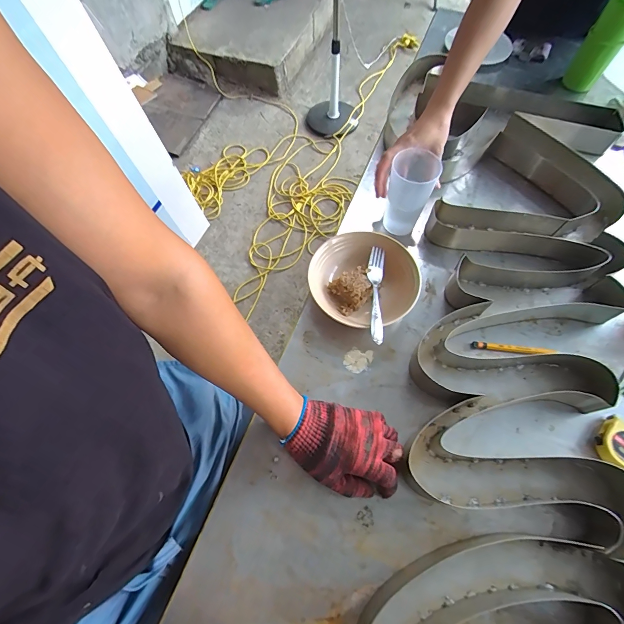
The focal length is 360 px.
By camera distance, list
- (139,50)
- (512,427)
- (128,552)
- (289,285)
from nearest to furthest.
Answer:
1. (128,552)
2. (512,427)
3. (289,285)
4. (139,50)

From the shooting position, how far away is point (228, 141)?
180.5 cm

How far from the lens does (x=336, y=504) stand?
0.456 m

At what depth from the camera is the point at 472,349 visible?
1.804 feet

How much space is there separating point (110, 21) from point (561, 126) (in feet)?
6.115

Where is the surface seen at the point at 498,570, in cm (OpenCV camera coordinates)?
(22.1, 30.5, 42.3)

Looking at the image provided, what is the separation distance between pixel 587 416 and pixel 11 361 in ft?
2.126

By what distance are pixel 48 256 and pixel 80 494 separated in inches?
7.06

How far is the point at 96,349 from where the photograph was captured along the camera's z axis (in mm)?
263

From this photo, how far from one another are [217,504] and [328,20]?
7.898ft

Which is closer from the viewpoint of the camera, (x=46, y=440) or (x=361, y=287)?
(x=46, y=440)

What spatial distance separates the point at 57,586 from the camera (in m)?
0.297

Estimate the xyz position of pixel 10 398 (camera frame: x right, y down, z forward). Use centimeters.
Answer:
(-18.1, 5.2, 21.5)

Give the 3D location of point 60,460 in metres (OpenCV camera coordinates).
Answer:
(-0.174, 0.103, 0.248)

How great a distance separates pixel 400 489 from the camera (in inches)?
18.25

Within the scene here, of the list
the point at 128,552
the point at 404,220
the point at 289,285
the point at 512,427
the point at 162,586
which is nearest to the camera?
the point at 128,552

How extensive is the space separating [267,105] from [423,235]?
1.634 meters

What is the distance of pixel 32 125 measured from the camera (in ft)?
0.678

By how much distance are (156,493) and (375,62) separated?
2.359m

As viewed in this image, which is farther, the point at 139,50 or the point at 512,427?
the point at 139,50

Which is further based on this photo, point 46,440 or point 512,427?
point 512,427

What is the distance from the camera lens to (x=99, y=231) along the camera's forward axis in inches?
9.84

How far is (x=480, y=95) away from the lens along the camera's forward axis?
787 millimetres
